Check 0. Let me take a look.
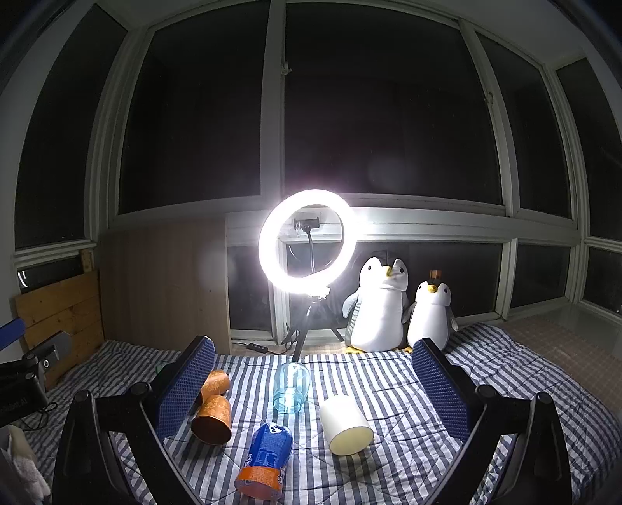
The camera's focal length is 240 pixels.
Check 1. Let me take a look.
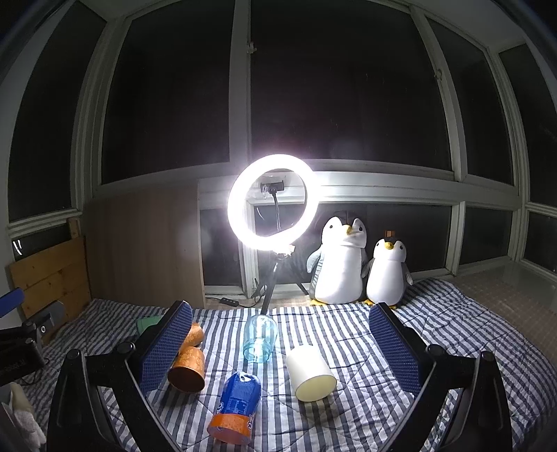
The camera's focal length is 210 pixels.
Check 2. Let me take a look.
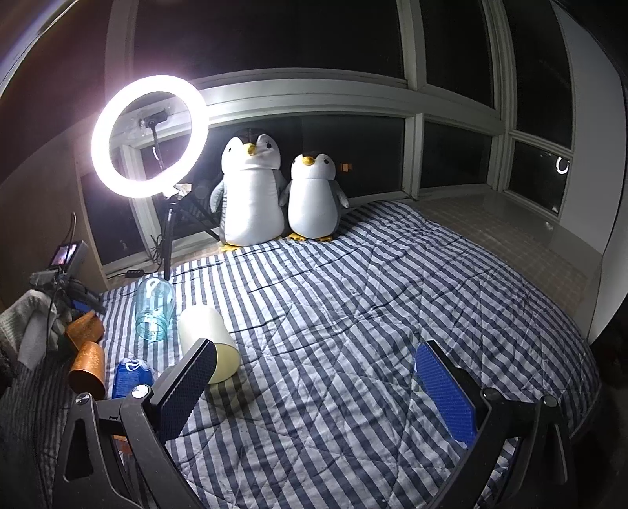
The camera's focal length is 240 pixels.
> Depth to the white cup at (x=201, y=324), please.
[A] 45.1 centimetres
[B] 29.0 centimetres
B
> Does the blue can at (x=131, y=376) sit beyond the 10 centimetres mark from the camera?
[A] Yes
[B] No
A
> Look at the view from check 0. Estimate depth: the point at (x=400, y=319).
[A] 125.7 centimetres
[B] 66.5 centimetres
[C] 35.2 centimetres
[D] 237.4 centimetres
B
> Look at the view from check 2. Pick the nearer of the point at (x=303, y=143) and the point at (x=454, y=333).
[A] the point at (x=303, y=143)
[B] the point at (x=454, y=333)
B
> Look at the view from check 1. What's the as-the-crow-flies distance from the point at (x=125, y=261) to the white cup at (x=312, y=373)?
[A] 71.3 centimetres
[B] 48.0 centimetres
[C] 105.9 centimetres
A
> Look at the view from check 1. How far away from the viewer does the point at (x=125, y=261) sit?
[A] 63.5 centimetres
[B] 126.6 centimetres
A
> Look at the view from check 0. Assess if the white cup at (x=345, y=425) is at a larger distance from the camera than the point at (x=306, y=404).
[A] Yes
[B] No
B
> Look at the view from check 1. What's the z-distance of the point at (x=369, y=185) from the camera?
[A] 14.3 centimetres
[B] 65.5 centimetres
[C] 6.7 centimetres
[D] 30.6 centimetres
B
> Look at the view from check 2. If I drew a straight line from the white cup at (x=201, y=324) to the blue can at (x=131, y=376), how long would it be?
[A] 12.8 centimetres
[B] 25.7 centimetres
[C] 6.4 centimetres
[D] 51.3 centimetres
A
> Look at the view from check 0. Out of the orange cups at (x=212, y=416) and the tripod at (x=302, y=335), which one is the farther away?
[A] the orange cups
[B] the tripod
B
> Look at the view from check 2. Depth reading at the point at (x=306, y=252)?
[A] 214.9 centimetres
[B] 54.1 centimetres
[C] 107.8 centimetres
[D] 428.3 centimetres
B
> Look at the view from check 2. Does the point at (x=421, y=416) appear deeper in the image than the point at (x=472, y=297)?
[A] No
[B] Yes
A
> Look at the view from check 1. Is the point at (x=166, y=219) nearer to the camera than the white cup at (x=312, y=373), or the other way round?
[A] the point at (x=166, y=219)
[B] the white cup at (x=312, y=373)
B
